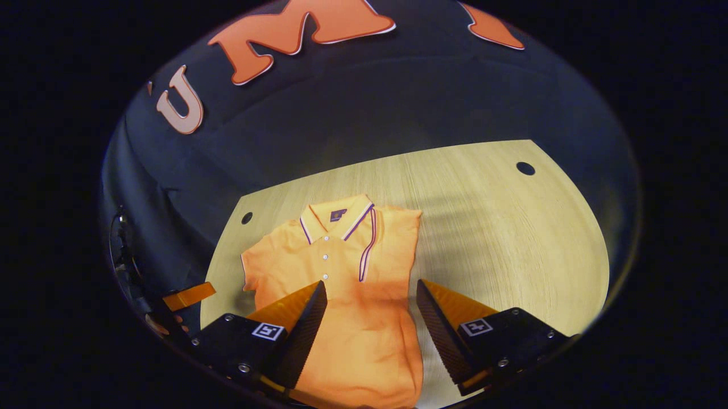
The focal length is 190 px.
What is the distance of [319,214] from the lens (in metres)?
0.41

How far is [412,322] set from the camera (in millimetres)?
210

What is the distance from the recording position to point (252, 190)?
2.016ft

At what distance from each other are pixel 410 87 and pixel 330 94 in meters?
0.17

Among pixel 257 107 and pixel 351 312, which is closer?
pixel 351 312

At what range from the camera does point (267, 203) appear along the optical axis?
52.1 cm

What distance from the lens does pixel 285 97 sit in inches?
11.73

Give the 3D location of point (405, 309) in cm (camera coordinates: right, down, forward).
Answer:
(5.9, 16.8, 22.7)

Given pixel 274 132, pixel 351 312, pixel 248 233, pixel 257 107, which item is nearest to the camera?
pixel 351 312

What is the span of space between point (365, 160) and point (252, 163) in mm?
363

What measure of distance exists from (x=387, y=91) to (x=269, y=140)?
0.33m

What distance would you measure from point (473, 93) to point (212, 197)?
0.92 meters

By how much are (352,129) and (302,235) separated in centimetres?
30.2

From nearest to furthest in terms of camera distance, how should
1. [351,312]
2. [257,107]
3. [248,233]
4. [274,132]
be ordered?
[351,312]
[257,107]
[274,132]
[248,233]

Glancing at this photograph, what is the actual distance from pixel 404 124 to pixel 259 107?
1.158 feet

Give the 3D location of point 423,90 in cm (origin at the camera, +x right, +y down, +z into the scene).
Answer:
(12.0, -28.0, 28.7)

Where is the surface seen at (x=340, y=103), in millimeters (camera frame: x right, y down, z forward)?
(-53, -258, 328)

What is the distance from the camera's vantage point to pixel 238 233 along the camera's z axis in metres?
0.47

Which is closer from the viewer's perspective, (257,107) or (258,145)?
(257,107)

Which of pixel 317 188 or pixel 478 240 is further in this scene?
pixel 317 188

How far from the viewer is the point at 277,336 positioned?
58 millimetres

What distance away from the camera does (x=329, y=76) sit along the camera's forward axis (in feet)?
0.86

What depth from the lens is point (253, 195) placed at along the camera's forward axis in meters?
0.59
